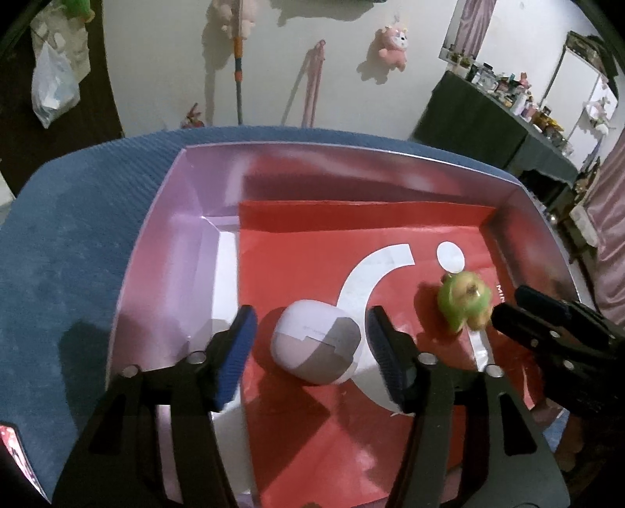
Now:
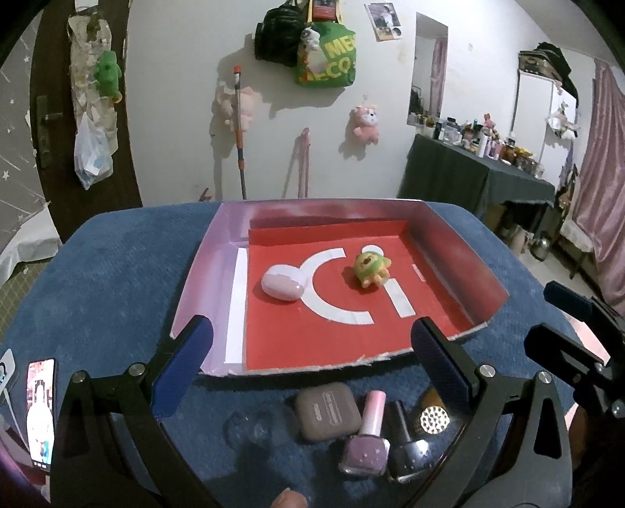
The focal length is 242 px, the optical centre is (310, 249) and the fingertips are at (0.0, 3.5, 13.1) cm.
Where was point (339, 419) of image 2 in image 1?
out of view
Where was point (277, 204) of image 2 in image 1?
[291, 150]
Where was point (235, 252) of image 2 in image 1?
[213, 239]
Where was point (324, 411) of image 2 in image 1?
out of view
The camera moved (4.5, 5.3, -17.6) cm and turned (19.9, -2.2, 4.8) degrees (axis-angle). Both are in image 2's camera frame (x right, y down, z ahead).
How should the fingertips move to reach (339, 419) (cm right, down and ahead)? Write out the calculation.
In image 1: out of view, so can't triangulate
Estimated depth ≈ 15.4 cm
Right of the camera ≈ 2.3 cm
Down from the camera ≈ 13.2 cm
Offset = (right, down, depth) - fingertips = (2.3, 13.2, 15.4) - (0.0, 3.5, 13.1) = (2.3, 9.7, 2.3) cm
Would closing now pinch that exact spot? no
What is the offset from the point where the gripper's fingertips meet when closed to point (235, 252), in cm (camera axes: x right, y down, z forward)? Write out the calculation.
In image 1: (213, 239)
Lens distortion: small
With the camera's turn undone = (213, 239) rotated by (-19.9, 2.2, -4.8) degrees = (222, 333)
Shift in y = 333 - 252 = 81 px
Pixels from centre = 333 - 249 = 84 px
Depth = (focal length * move down - pixels from centre * move ahead) / shift = (242 * 5.3 - 84 * (-17.6)) / 81 = (1282.6 - (-1478.4)) / 81 = 2761 / 81 = 34.1 cm
Right of the camera ≈ -10.9 cm
Down from the camera ≈ 0.4 cm
Offset = (right, down, depth) - fingertips = (-10.9, 0.4, 34.1) - (0.0, 3.5, 13.1) = (-10.9, -3.1, 21.0) cm
Would closing now pinch that exact spot? no
